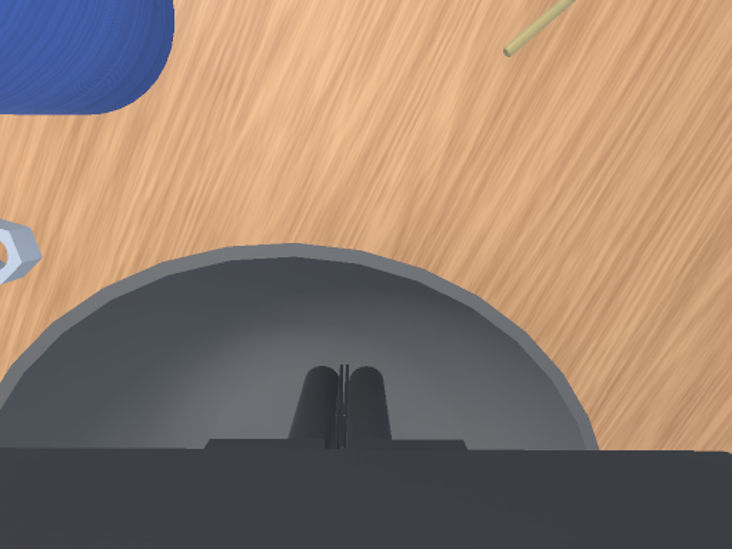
Question: Compared with pixel 691,405, is pixel 369,162 closer to the camera? Yes or no?
Answer: Yes.

Question: In three-dimensional space, how far apart are pixel 60,40 and the bowl at pixel 259,346? I need it in metres. Use a full sentence.
Answer: Pixel 60,40 and the bowl at pixel 259,346 sit about 0.088 meters from each other.

Question: Say the depth of the bowl at pixel 259,346. I need it in metres. Use a full sentence.
Answer: The bowl at pixel 259,346 lies at roughly 0.131 meters from the camera.

Question: Estimate how far from the lens pixel 315,223 is. I need it in metres. Use a full sentence.
Answer: Along the camera's viewing axis, pixel 315,223 is 0.128 meters out.

Question: camera to pixel 439,80 distance pls
I need it in metres. Use a full sentence.
Answer: In this image, the depth of pixel 439,80 is roughly 0.120 meters.

Question: Pixel 545,192 — depth? I need it in metres. Use a full sentence.
Answer: The camera sees pixel 545,192 at a depth of 0.128 meters.

